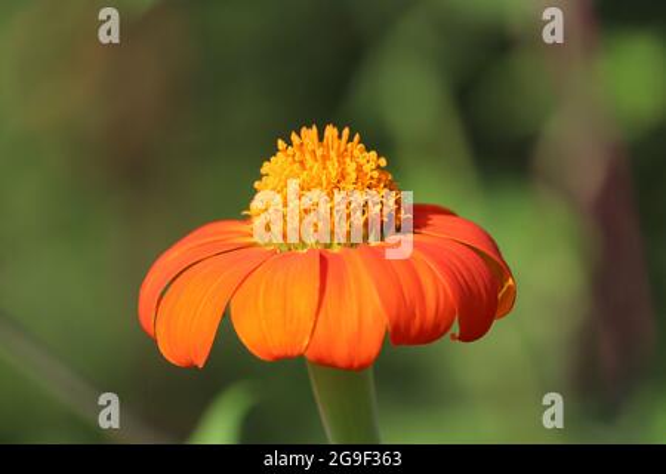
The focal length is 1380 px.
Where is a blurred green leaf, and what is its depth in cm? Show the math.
Pixel: (225, 416)
Edge pixels: (200, 443), (250, 384)
Size in the image = sqrt((250 - 200)^2 + (443 - 384)^2) = 77 px
Actual size ≈ 1.6 cm
Depth = focal length * actual size / size in the image = 1380 * 1.6 / 77 = 28.7 cm
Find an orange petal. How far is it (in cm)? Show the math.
Pixel: (202, 304)
Edge pixels: (165, 356), (247, 248)
Size in the image = sqrt((247 - 165)^2 + (356 - 248)^2) = 136 px
Actual size ≈ 2.2 cm
Depth = focal length * actual size / size in the image = 1380 * 2.2 / 136 = 22.3 cm
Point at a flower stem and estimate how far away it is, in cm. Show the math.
Pixel: (345, 403)
Edge pixels: (323, 366), (367, 443)
Size in the image = sqrt((367 - 323)^2 + (443 - 366)^2) = 89 px
Actual size ≈ 1.5 cm
Depth = focal length * actual size / size in the image = 1380 * 1.5 / 89 = 23.3 cm
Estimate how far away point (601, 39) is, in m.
0.382
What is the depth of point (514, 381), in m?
0.362
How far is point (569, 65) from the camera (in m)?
0.377
